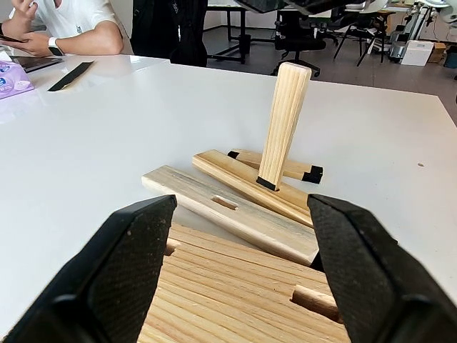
Operator: real length of the leaning crossbar? Round it. Tell me briefly.
Robot: Approximately 12 cm.
Operator: Work out how far the leaning crossbar is from the camera's viewpoint. Round it. Answer in a sentence.
Robot: The depth is 20 cm.
Operator: Does the leaning crossbar surpass 1.4 cm in width?
Robot: yep
